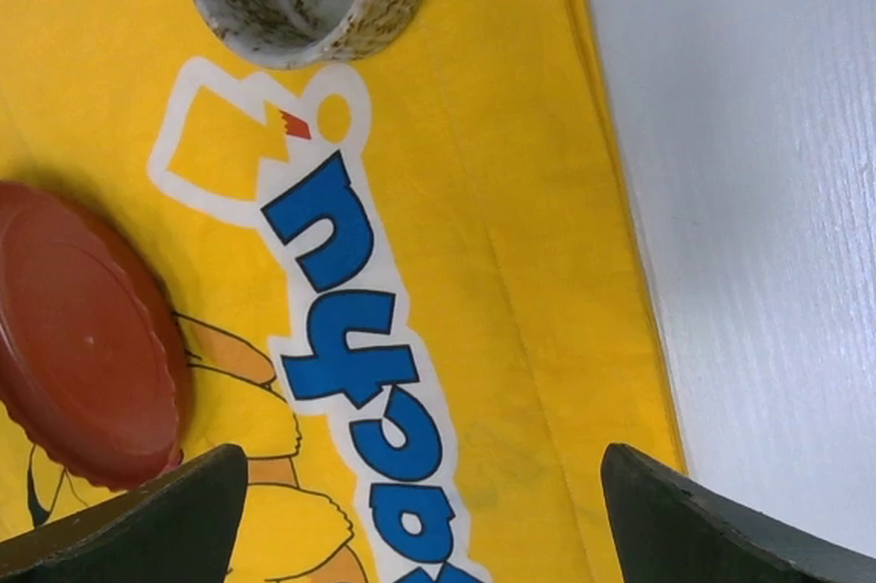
Looking at the image, is the speckled cup situated on the gripper's left or right?
Answer: left
how far ahead of the gripper tips is the speckled cup along its axis
No need to be exact.
Answer: approximately 13 centimeters
